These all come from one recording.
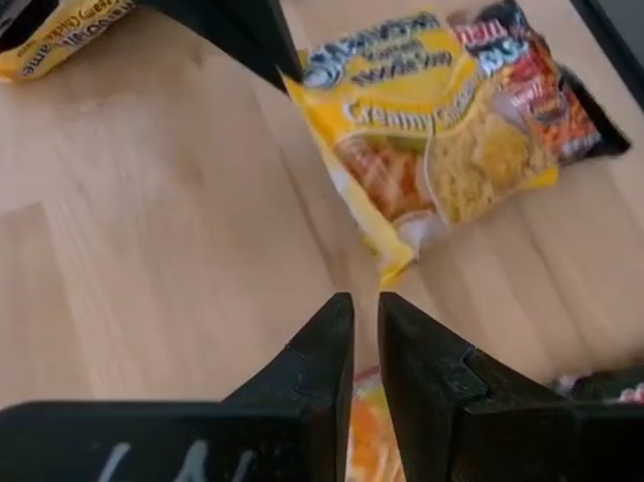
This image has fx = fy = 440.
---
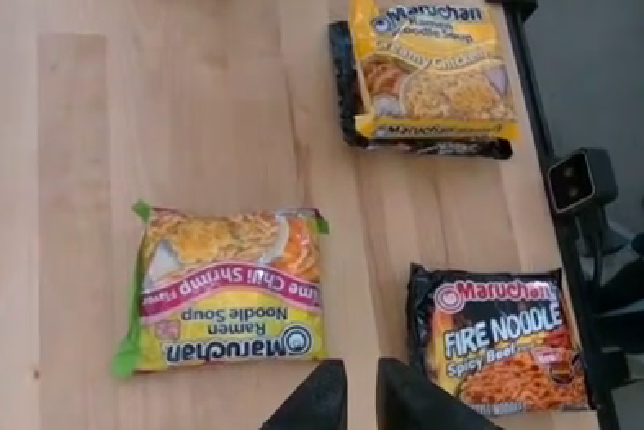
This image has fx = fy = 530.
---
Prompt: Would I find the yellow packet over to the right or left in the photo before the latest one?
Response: Right

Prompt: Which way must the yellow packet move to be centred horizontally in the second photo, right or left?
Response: Left

